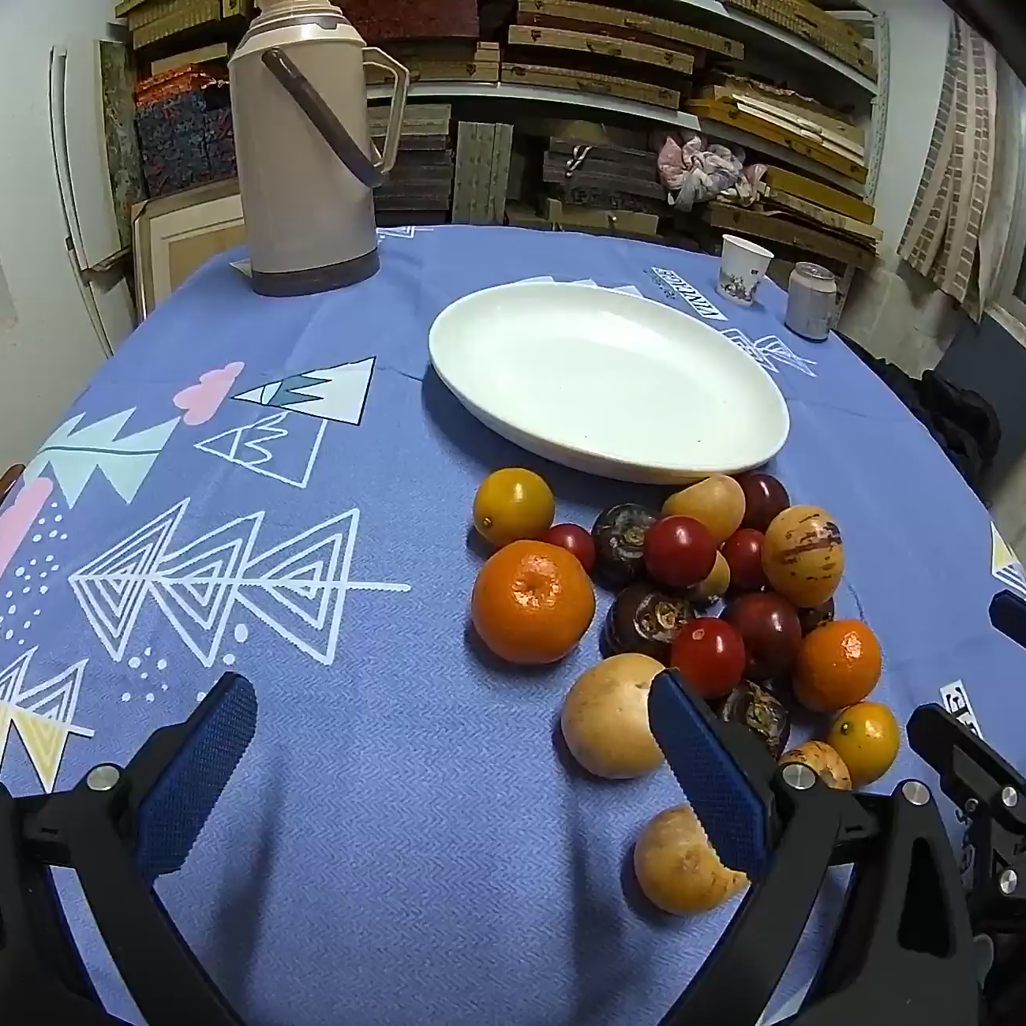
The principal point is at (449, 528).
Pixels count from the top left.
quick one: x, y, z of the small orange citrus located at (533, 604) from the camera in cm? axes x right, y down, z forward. [2.8, 2.4, 17.0]
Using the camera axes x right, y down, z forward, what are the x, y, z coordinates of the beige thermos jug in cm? [-14.6, -37.4, 36.7]
